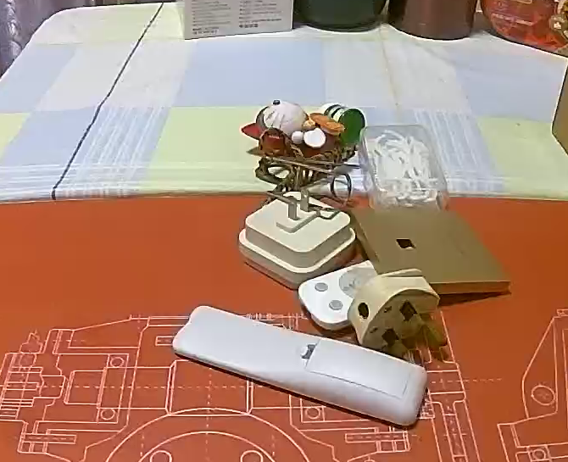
the beige three-pin plug at (395, 317) range from camera - 35.2 centimeters
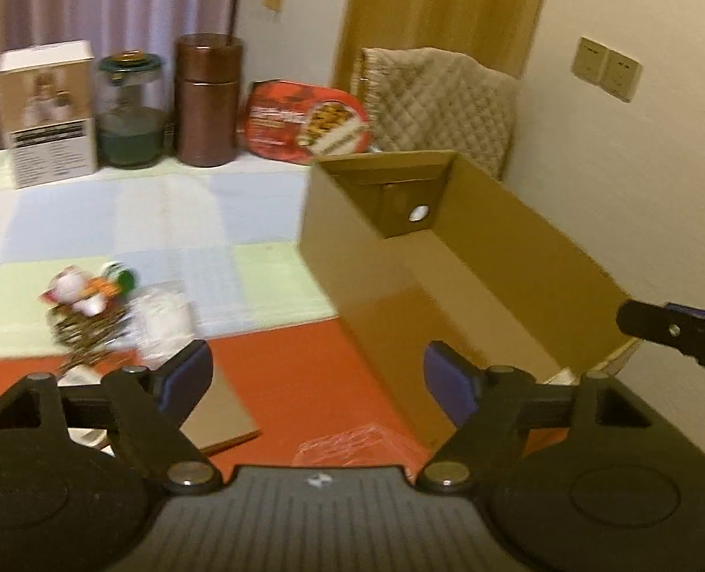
the point at (138, 170) range from camera - 58.7 centimeters
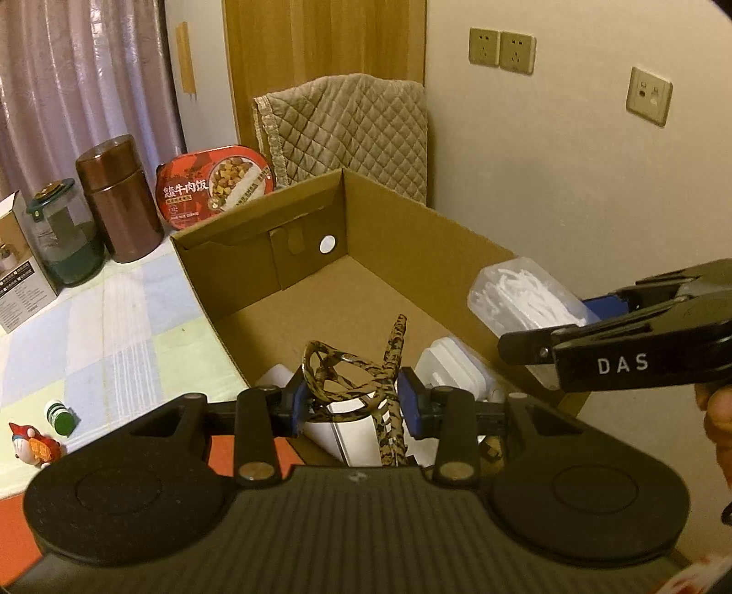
the point at (194, 64) range from camera - 67.1 centimeters
